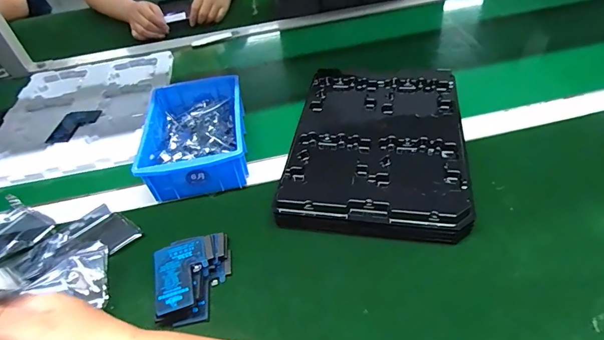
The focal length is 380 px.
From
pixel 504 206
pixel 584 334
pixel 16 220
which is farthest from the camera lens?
pixel 16 220

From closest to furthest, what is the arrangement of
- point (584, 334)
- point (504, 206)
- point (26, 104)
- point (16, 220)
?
point (584, 334) < point (504, 206) < point (16, 220) < point (26, 104)

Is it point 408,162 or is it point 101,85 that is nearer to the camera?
point 408,162

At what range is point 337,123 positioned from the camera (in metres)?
0.565

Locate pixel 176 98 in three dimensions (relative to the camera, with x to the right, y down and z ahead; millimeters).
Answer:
(-198, -113, 597)

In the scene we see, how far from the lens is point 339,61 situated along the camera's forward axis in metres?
0.734

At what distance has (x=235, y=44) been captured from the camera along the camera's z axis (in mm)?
827

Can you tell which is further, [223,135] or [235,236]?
[223,135]

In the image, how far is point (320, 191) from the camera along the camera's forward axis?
424 mm

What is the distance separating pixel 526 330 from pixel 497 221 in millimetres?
119

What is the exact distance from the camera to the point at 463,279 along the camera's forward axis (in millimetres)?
377

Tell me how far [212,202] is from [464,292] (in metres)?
0.311

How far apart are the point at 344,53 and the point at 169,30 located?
41.4 cm

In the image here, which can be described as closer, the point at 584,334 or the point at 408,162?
the point at 584,334

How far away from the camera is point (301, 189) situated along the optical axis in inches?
17.00

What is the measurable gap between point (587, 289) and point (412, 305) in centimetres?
16.3

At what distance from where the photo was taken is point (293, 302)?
1.218 feet

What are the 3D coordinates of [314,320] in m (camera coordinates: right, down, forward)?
(0.012, 0.143, 0.361)

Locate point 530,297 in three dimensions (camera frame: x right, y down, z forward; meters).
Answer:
(0.215, 0.120, 0.357)

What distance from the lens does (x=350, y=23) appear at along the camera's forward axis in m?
0.839

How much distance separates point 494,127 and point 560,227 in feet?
0.590

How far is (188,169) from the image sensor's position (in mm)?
454

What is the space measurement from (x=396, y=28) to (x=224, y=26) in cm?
38.9
